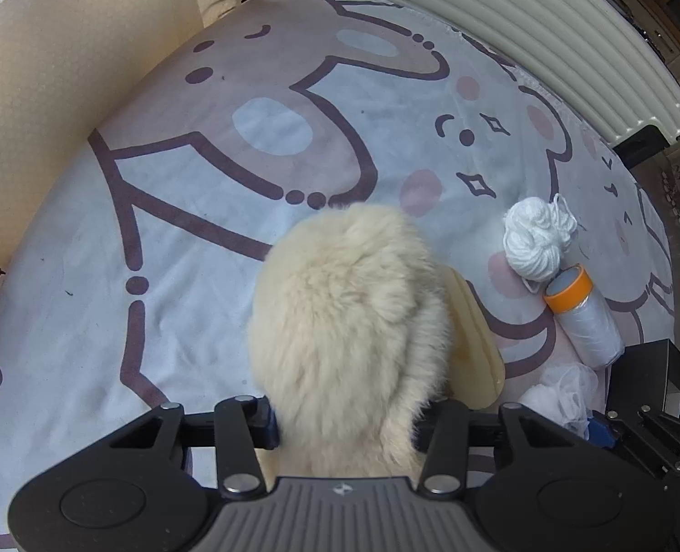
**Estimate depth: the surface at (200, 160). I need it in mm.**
It's about 210 mm away.

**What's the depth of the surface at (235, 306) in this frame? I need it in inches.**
It's roughly 7.3 in from the lens.

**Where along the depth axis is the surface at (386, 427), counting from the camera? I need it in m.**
About 0.098 m.

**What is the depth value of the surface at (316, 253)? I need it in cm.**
Somewhere near 12.4 cm.

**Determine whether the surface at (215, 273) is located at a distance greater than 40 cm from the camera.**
No.

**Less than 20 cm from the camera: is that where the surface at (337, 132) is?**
No.

